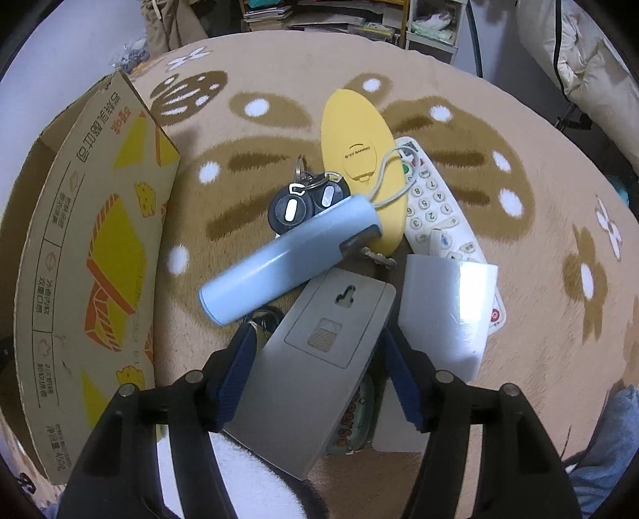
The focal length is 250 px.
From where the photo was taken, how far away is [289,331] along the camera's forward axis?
11.4 centimetres

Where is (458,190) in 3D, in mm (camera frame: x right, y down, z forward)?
(107, -58, 161)

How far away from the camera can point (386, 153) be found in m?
0.15

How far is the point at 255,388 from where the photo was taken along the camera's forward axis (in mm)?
97

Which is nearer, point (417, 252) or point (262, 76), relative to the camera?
point (417, 252)

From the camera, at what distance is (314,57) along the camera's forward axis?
230 mm

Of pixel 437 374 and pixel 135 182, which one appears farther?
pixel 135 182

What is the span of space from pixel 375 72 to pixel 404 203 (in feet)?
0.64

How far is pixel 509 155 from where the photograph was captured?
0.17m

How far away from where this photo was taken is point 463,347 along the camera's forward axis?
0.10 metres

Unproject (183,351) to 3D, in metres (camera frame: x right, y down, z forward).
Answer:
(-0.092, 0.058, 0.142)

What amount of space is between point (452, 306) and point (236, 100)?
0.26 metres

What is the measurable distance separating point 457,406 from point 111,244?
0.592 ft

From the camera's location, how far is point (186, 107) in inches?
8.15

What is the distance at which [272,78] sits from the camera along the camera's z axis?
21.4 centimetres

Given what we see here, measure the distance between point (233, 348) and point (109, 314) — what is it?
85 millimetres

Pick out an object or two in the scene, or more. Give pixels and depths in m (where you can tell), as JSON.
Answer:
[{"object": "pale blue cylindrical flask", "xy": [288, 260], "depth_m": 0.126}, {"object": "glossy white box", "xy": [443, 315], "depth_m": 0.107}, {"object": "ring", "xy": [301, 163]}, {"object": "yellow oval plastic case", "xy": [359, 159], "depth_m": 0.155}]

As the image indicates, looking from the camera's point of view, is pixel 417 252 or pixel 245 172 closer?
pixel 417 252
